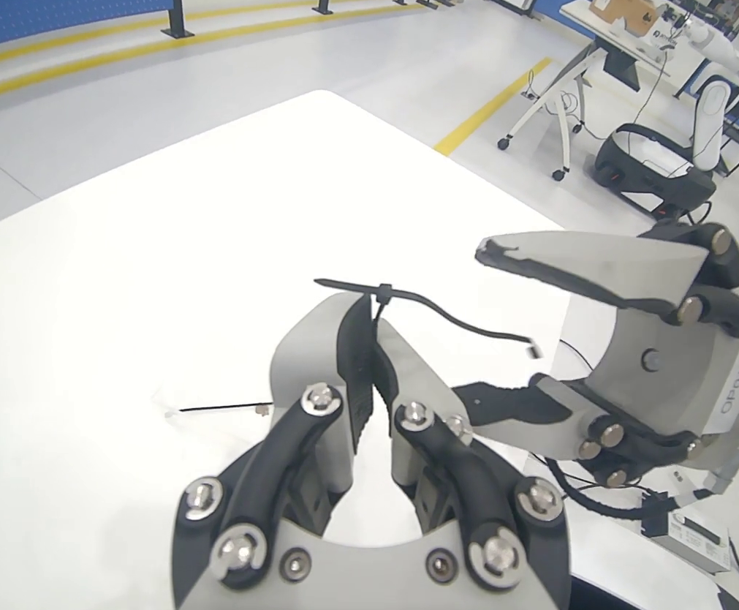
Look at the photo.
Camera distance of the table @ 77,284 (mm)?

About 335 mm from the camera.

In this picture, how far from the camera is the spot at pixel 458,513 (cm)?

The depth is 6.6 cm.

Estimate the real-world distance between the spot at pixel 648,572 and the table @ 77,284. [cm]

Roughly 96.6 cm.

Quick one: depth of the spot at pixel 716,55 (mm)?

About 1582 mm.

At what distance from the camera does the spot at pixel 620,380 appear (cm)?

12.8 cm from the camera.

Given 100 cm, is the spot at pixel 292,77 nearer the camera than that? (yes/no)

no

